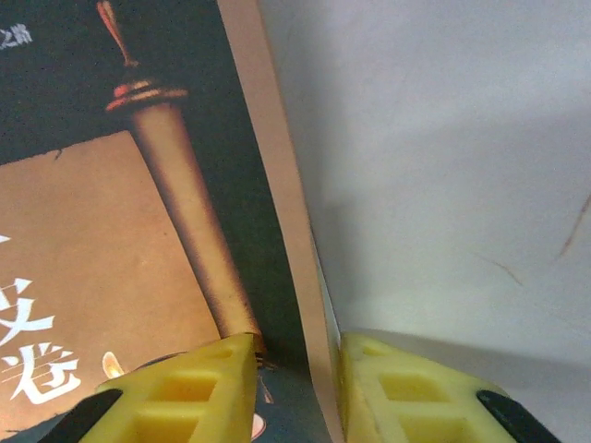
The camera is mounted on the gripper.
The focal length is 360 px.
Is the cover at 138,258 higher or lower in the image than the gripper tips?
higher
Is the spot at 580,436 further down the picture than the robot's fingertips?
yes
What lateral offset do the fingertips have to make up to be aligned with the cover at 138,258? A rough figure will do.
left: 0.04 metres
